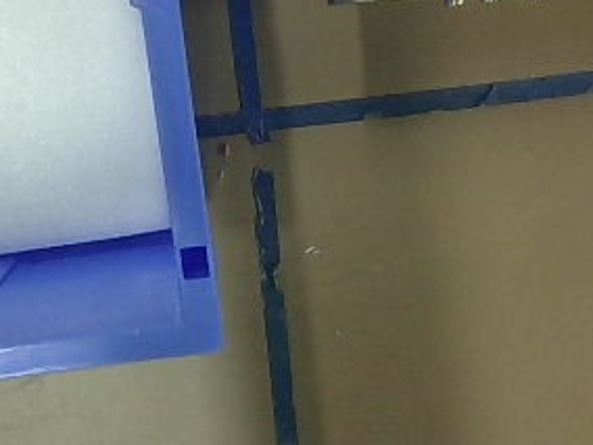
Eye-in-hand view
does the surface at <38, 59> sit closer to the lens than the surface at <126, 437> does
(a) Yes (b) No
(a) Yes
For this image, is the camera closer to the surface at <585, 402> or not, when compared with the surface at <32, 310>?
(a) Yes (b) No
(b) No
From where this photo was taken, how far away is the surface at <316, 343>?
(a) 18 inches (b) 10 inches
(a) 18 inches
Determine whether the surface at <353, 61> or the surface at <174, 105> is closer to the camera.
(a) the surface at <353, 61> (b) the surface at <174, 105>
(b) the surface at <174, 105>
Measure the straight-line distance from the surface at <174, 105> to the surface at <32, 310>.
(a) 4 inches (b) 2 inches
(a) 4 inches
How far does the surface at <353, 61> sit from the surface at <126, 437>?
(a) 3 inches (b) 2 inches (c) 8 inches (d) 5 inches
(c) 8 inches
